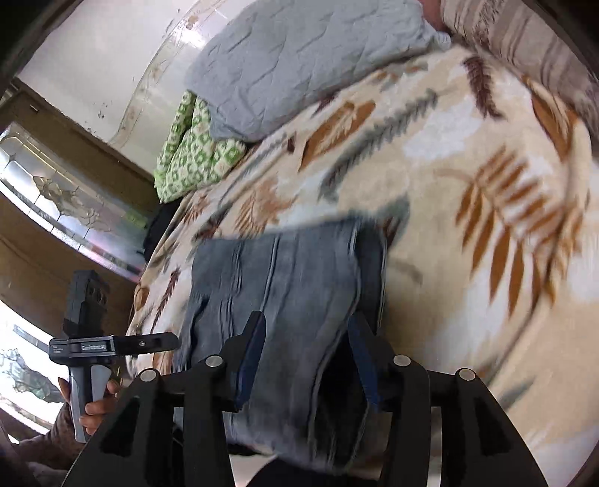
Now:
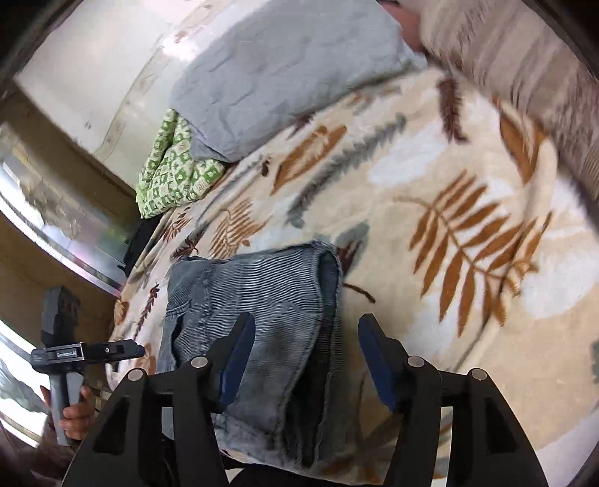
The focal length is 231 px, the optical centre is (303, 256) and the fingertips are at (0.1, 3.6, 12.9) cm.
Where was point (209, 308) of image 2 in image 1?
[241, 288]
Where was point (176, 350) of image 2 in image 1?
[196, 334]
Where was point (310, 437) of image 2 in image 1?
[348, 430]
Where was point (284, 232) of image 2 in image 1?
[316, 208]
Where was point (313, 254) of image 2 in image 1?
[350, 230]
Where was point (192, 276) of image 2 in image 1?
[217, 257]
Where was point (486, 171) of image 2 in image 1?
[525, 147]
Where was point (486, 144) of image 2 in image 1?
[521, 121]
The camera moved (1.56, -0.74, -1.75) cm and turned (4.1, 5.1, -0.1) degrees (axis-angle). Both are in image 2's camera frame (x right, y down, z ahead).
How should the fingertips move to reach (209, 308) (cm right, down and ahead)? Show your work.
Same point in image 1: (241, 288)
Lens distortion: small
With the camera's turn undone = (241, 288) rotated by (-4.1, -5.1, 0.1) degrees = (217, 306)
Shift in x = 217 - 209 = 8 px, too small to triangulate
Depth ~ 18.6 cm
Right of the camera ~ -8.2 cm
Down from the camera ~ 4.5 cm
Offset = (right, down, depth) - fingertips = (-8.2, 4.5, 18.6) - (0.1, 3.6, 12.9) = (-8.3, 0.9, 5.7) cm
If I closed now, would that point be between the fingertips? no
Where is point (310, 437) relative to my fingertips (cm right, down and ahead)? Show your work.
Same point in image 1: (348, 430)
Lens distortion: too large to triangulate
Depth ~ 11.6 cm
Right of the camera ~ 0.5 cm
Down from the camera ~ 11.7 cm
Offset = (right, down, depth) - fingertips = (0.5, 11.7, 11.6) - (0.1, 3.6, 12.9) = (0.4, 8.1, -1.3) cm
If I closed now, would that point be between the fingertips? no
